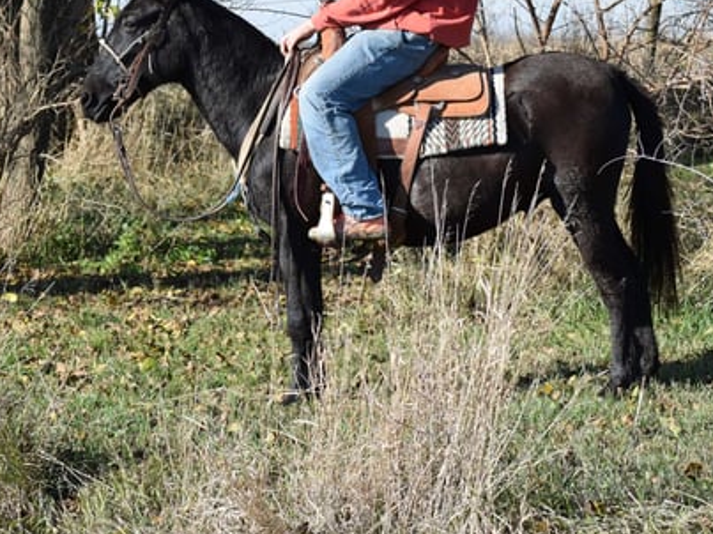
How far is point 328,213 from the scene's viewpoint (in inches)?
267

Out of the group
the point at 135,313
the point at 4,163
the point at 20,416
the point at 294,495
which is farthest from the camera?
the point at 4,163

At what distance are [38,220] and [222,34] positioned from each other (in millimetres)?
3808

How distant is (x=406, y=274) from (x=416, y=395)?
3.09m

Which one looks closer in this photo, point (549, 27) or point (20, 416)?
point (20, 416)

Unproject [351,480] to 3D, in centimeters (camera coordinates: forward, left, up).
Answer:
(498, 2, -80)

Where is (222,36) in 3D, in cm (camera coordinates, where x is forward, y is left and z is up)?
(715, 74, 127)

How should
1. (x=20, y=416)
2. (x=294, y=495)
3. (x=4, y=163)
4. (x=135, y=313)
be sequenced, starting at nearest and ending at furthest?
1. (x=294, y=495)
2. (x=20, y=416)
3. (x=135, y=313)
4. (x=4, y=163)

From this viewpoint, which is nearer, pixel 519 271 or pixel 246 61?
pixel 519 271

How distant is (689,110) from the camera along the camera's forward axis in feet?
31.5

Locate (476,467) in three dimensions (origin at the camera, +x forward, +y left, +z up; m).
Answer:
(5.00, -0.45, -0.75)

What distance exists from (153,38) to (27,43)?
4.03 metres

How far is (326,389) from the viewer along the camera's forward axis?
518 centimetres

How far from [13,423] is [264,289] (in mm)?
3791

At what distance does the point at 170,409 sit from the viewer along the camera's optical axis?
6.62 meters

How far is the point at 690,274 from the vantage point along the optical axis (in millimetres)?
8840

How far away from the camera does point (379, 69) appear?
21.4 ft

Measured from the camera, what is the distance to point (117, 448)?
20.2 feet

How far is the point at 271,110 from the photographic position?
22.7 ft

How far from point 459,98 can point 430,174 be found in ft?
1.37

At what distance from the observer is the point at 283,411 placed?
6.46 metres

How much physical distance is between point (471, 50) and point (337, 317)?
2728 mm

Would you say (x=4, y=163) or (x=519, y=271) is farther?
(x=4, y=163)
